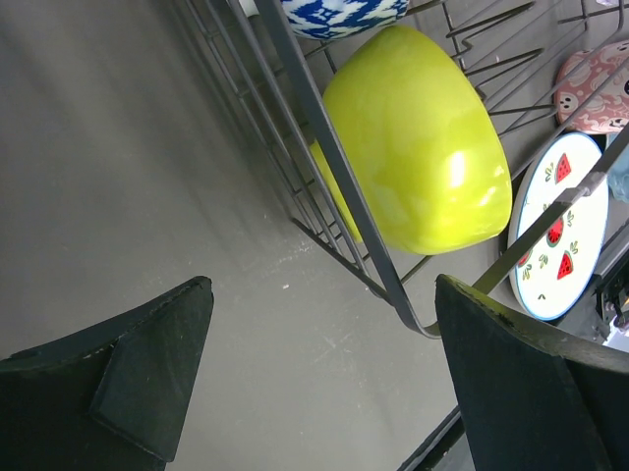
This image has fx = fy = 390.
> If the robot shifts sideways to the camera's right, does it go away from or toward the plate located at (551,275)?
Toward.
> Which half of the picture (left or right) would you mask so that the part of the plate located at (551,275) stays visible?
Left.
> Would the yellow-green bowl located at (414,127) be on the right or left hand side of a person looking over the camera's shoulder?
Right.
